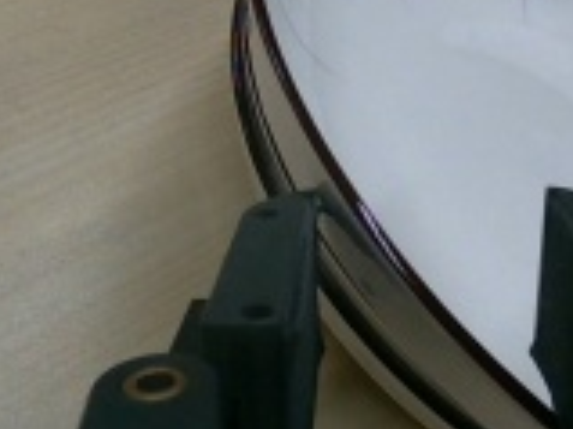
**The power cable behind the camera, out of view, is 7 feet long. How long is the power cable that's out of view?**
The power cable is 7 feet long.

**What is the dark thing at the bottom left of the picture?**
It looks like a dark gripper finger with holes in it.

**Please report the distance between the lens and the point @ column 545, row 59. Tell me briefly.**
The depth is 22.0 centimetres.

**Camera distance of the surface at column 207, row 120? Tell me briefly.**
The surface at column 207, row 120 sits about 18.4 centimetres away.

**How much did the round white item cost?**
Can't tell from the photo.

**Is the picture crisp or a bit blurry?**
A bit blurry.

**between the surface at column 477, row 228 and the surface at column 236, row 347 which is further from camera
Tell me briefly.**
The surface at column 477, row 228 is the farther one.

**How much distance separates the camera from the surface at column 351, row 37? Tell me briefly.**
That's 18.8 centimetres.

